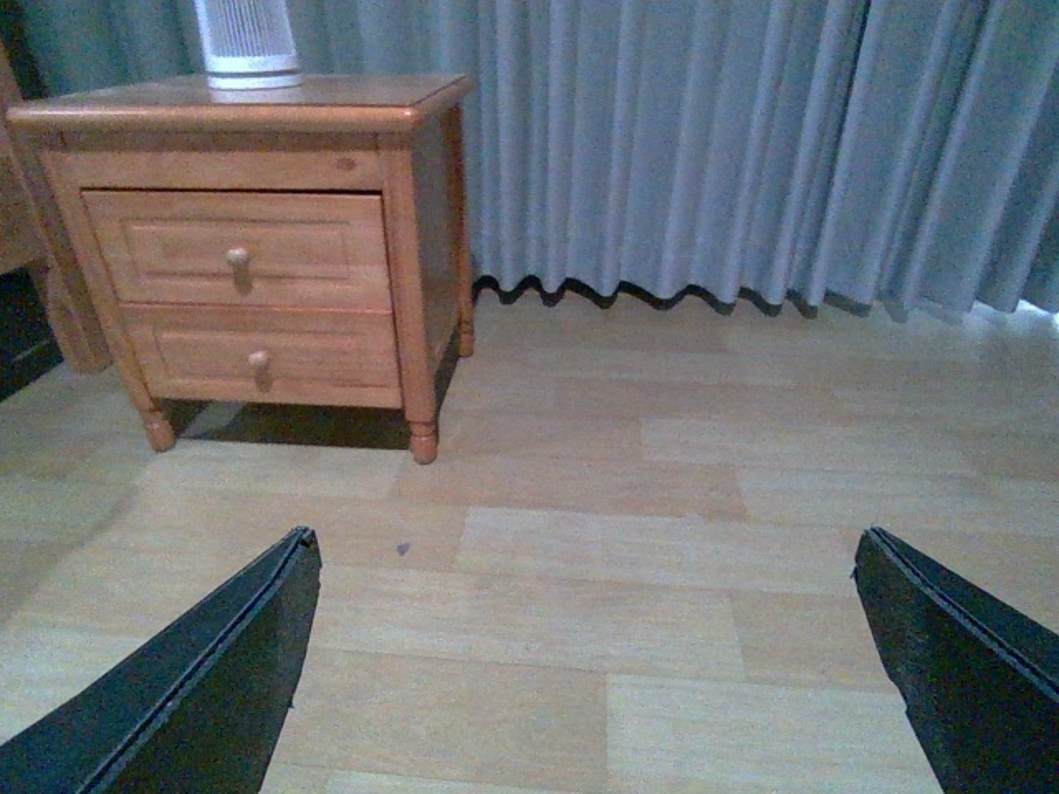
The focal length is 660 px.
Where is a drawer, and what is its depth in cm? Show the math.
Position in the image: (229, 248)
Edges: (100, 244), (384, 253)
Size in pixels = sqrt((384 - 100)^2 + (253 - 244)^2) = 284 px
True size ≈ 35.9 cm
Distance = focal length * true size / size in pixels = 660 * 35.9 / 284 = 83.4 cm
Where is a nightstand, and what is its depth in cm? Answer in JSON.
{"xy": [270, 239], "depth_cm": 80.3}
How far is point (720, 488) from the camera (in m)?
0.963
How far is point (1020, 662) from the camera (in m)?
0.072
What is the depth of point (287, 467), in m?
0.991
